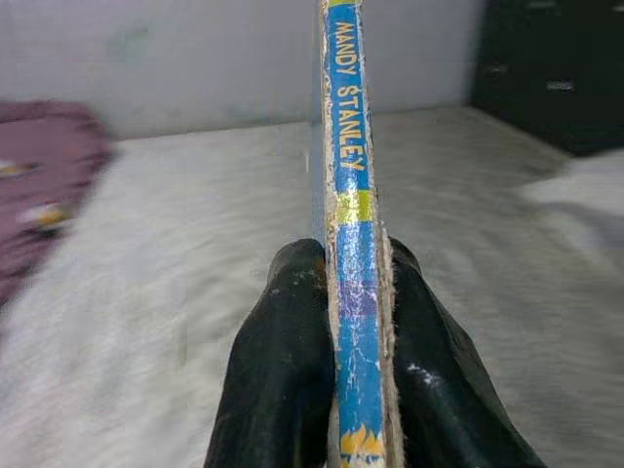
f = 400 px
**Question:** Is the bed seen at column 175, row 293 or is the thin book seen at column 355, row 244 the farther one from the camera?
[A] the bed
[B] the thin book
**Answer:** A

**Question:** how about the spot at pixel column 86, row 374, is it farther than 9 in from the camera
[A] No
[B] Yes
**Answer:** B

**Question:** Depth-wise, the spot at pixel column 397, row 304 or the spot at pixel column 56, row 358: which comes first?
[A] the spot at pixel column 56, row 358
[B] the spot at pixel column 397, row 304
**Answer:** B

